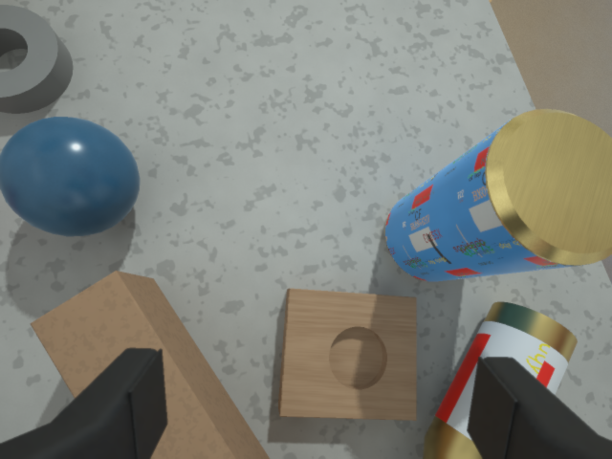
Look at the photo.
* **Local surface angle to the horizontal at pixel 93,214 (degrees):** 66
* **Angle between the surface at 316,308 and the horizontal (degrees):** 0
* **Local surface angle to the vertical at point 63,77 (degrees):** 0
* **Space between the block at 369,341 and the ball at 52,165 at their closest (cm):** 11
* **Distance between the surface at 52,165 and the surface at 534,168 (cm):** 21
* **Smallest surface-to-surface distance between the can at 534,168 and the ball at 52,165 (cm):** 16
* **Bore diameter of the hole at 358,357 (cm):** 4
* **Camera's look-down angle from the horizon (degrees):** 76
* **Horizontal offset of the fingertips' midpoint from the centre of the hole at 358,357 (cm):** 5
